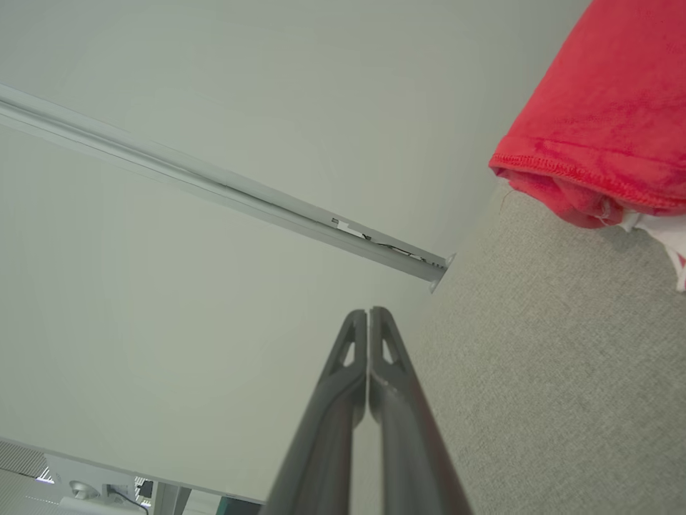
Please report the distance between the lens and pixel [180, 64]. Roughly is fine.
It's about 64 centimeters away.

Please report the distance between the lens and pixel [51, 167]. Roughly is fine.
It's about 72 centimeters away.

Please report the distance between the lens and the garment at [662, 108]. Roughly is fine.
It's about 13 centimeters away.

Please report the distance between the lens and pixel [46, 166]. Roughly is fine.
It's about 72 centimeters away.

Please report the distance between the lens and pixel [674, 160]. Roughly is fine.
It's about 12 centimeters away.

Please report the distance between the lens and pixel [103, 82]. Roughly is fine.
It's about 65 centimeters away.

